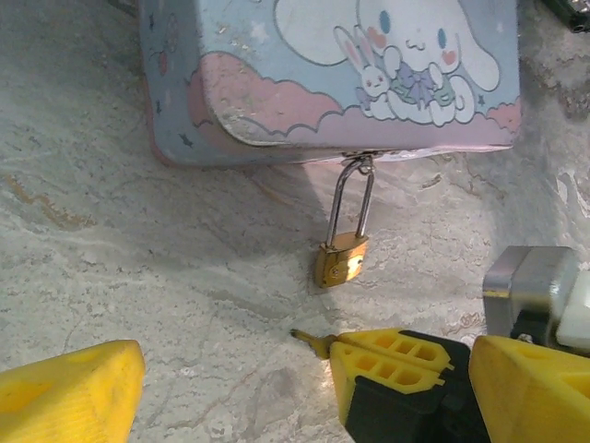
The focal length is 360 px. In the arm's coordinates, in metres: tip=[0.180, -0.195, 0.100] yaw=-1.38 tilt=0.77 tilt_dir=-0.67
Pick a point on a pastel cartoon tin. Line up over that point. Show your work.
Pastel cartoon tin: at (323, 74)
Where the gripper would land: (189, 302)
Gap right in the picture ~ 0.017 m
Gap up in the picture ~ 0.082 m
Picture right, in the arm's axes = (cos(yaw), sin(yaw)) = (cos(-1.38), sin(-1.38)) = (0.190, -0.982)
Picture up, in the arm's axes = (-sin(yaw), cos(yaw)) = (0.982, 0.190)
Move = gap right * picture right + gap up * picture up = 0.017 * (0.190, -0.982) + 0.082 * (0.982, 0.190) = (0.084, -0.001) m
New position = tip + move = (0.180, -0.195) + (0.084, -0.001) = (0.264, -0.196) m
Distance to move = sqrt(0.084**2 + (-0.001)**2) = 0.084 m
Lined up before moving (within 0.02 m)? 0.084 >= 0.02, so no
